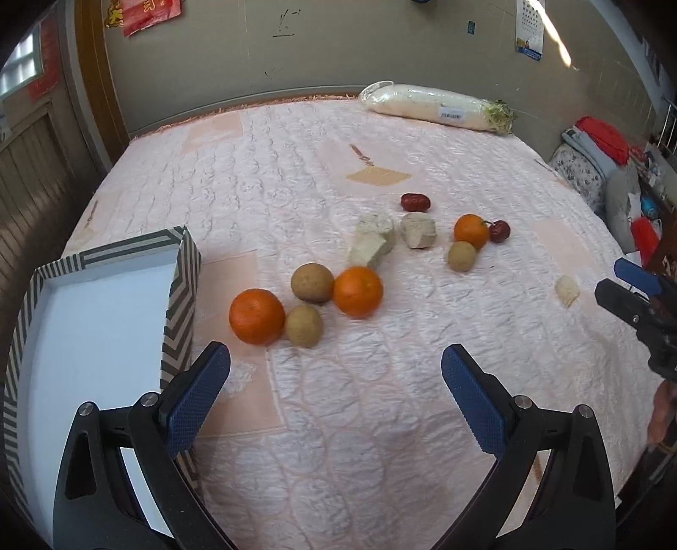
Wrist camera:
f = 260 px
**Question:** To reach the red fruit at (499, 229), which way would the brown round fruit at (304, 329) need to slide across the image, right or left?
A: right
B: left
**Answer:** A

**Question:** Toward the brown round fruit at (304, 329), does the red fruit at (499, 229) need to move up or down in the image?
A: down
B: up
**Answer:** A

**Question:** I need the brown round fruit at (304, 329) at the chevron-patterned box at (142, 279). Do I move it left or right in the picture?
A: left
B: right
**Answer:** A

